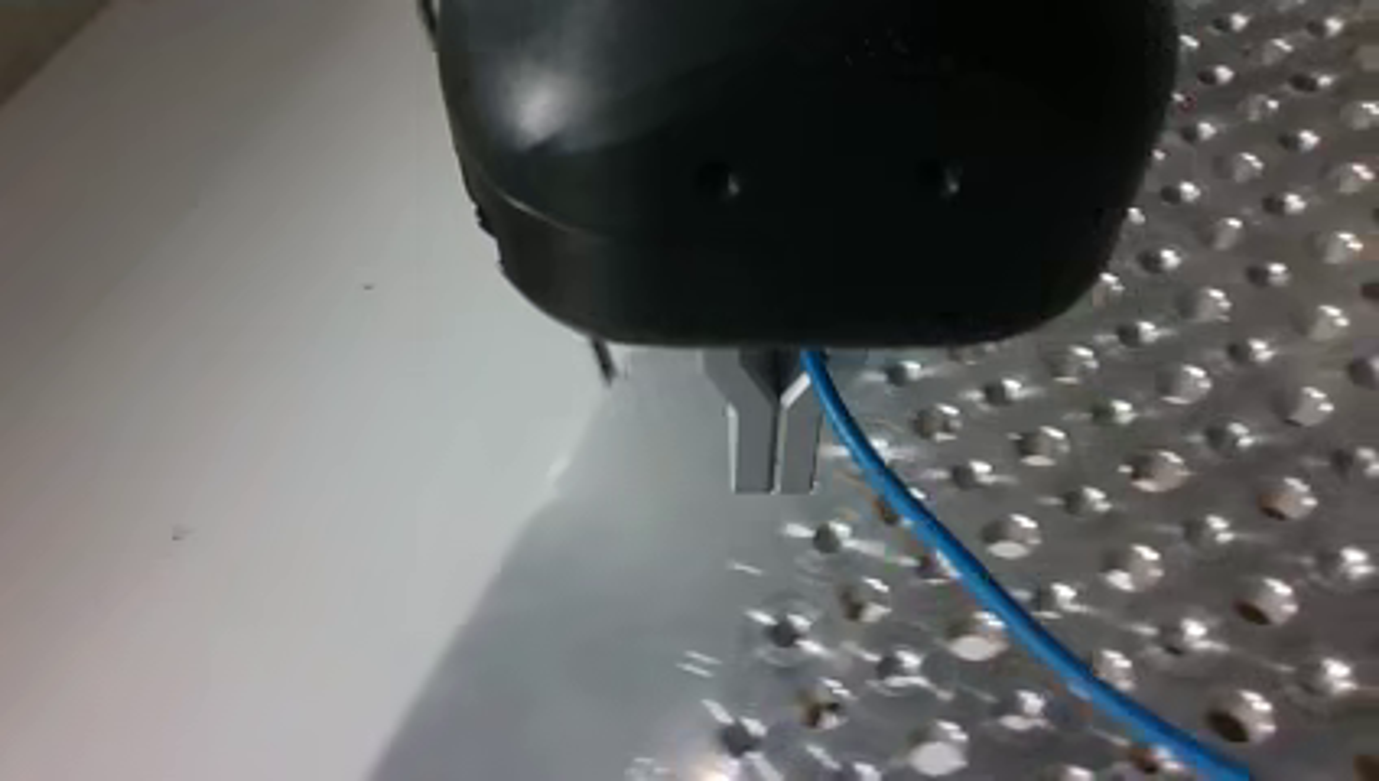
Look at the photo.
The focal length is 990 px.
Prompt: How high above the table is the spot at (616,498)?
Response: 0.0 centimetres

